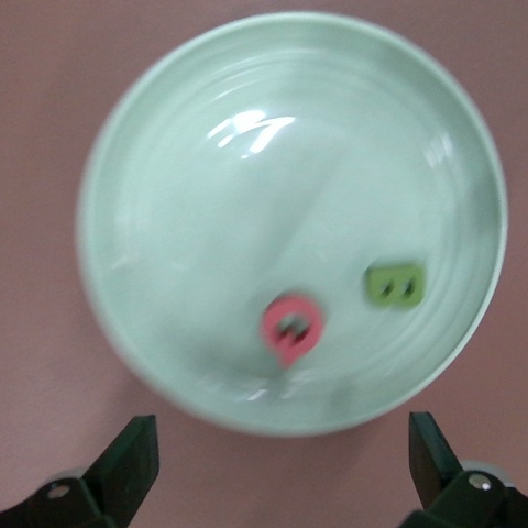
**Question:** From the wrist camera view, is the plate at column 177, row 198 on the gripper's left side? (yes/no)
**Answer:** yes

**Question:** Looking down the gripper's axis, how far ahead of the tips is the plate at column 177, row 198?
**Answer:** about 5.4 cm

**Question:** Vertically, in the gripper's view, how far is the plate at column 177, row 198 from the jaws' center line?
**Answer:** 8.7 cm up

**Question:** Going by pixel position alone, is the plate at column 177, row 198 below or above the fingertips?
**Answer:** above

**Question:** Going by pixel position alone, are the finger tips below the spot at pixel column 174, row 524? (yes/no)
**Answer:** no

